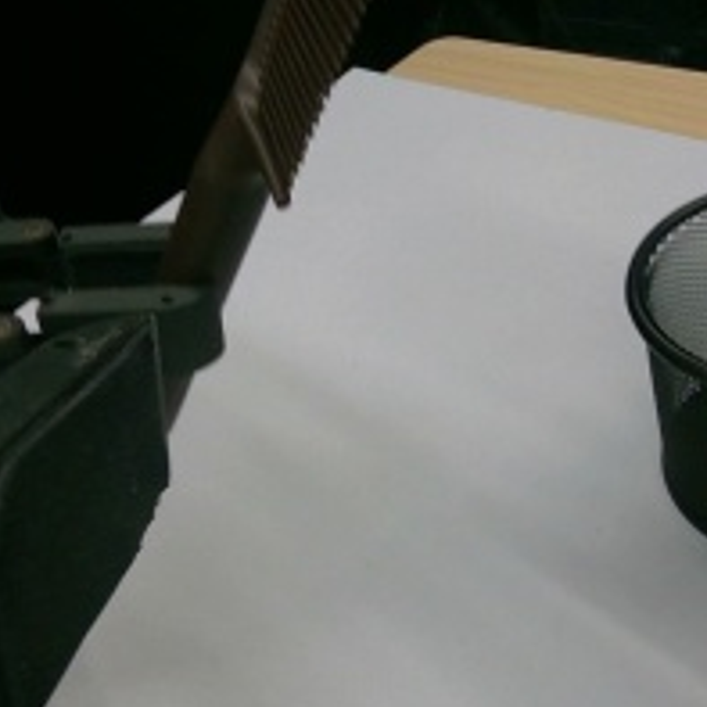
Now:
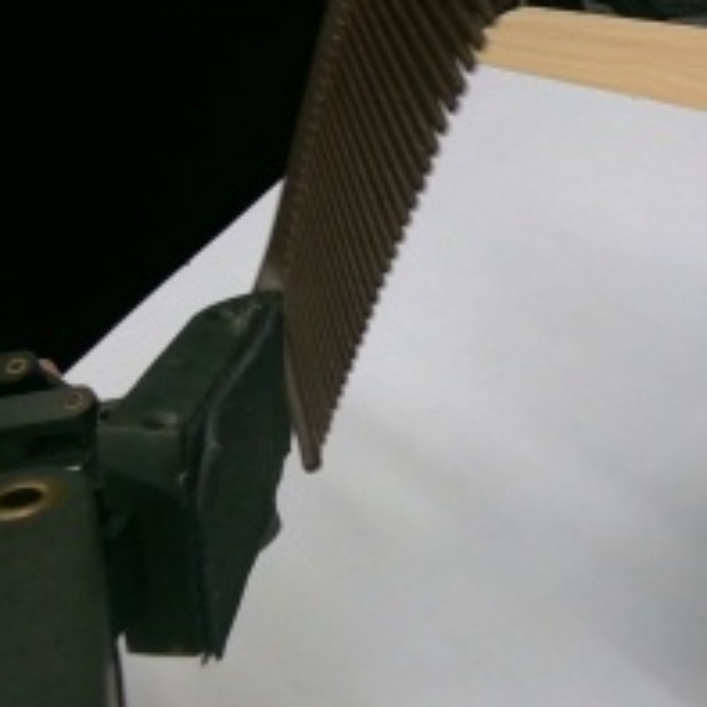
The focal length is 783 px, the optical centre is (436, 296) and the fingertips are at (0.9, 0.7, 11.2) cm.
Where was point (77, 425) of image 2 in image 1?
[35, 251]
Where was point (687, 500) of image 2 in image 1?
[589, 431]
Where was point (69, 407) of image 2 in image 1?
[31, 233]
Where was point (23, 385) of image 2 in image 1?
out of view
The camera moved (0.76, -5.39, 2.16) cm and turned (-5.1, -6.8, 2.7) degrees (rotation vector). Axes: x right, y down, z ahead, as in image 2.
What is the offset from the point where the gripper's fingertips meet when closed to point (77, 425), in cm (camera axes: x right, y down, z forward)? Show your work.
Match in image 1: (35, 251)
Lens distortion: small
Corrected for the turn = (35, 251) rotated by (5.1, 6.8, -2.7) degrees = (140, 201)
Parallax in y = 201 − 425 = -224 px
Pixels from centre = 201 − 296 = -95 px
Depth = (focal length × move down − pixels from centre × move ahead) / parallax = (783 × (-5.39) − (-95) × 2.16) / (-224) = (-4220.37 − (-205.2)) / (-224) = -4015.17 / (-224) = 17.9 cm
Right of the camera = (x − centre x) × depth / focal length = (77 − 436) × 17.9 / 783 = -8.2 cm
Down from the camera = (y − centre y) × depth / focal length = (425 − 296) × 17.9 / 783 = 2.9 cm
From the fingertips = (right, down, depth) − fingertips = (-8.2, 2.9, 17.9) − (0.9, 0.7, 11.2) = (-9.1, 2.2, 6.7) cm
Is that point where the fingertips would close? no
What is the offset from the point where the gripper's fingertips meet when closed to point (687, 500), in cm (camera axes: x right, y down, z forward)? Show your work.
Match in image 1: (589, 431)
Lens distortion: small
Corrected for the turn = (589, 431) rotated by (5.1, 6.8, -2.7) degrees = (691, 353)
Parallax in y = 353 − 500 = -147 px
Pixels from centre = 353 − 296 = 57 px
Depth = (focal length × move down − pixels from centre × move ahead) / parallax = (783 × (-5.39) − 57 × 2.16) / (-147) = (-4220.37 − 123.12) / (-147) = -4343.49 / (-147) = 29.5 cm
Right of the camera = (x − centre x) × depth / focal length = (687 − 436) × 29.5 / 783 = 9.5 cm
Down from the camera = (y − centre y) × depth / focal length = (500 − 296) × 29.5 / 783 = 7.7 cm
From the fingertips = (right, down, depth) − fingertips = (9.5, 7.7, 29.5) − (0.9, 0.7, 11.2) = (8.6, 7.0, 18.3) cm
Is that point where the fingertips would close? no
